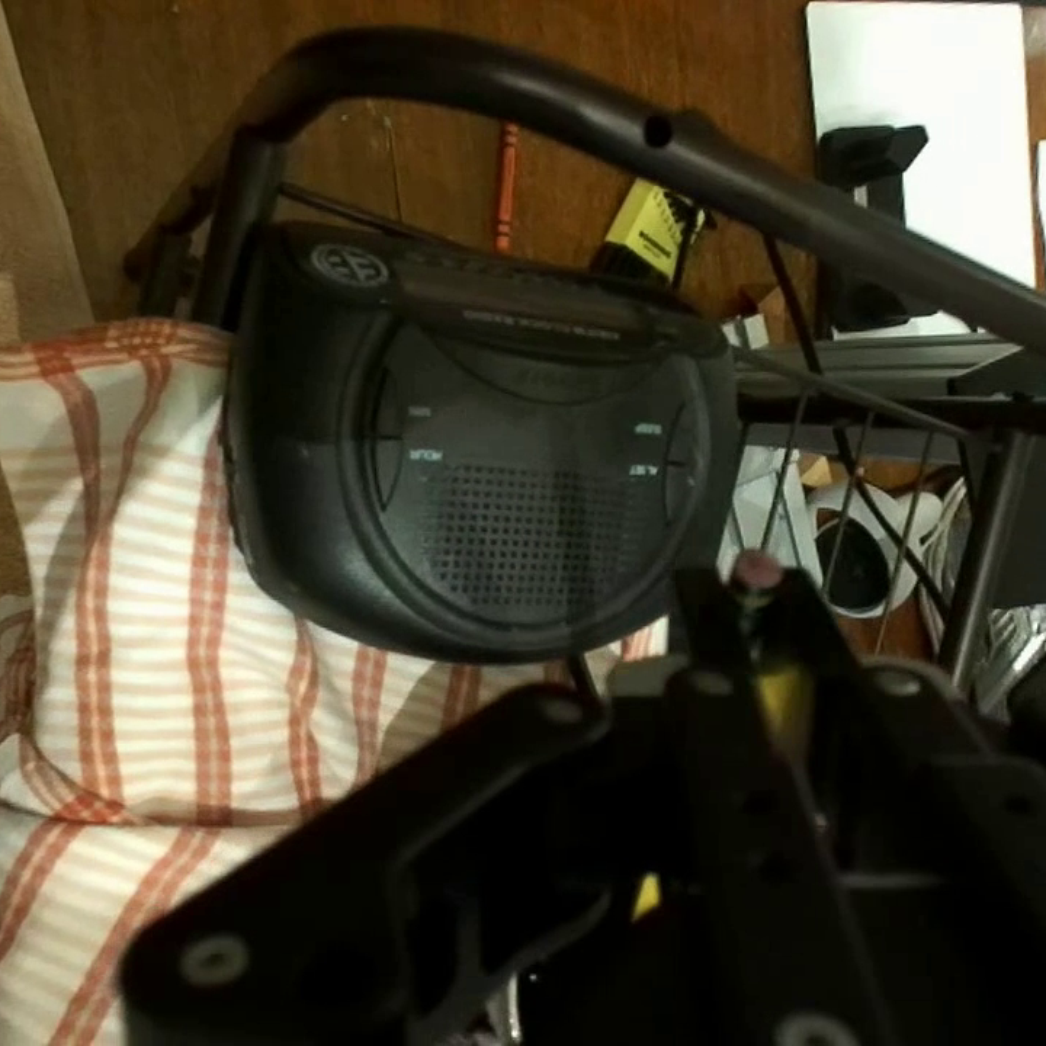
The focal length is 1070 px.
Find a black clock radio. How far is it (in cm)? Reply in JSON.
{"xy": [481, 401], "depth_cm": 25.3}
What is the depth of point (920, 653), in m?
0.833
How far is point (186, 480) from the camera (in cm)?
26.5
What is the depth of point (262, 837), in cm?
28.4
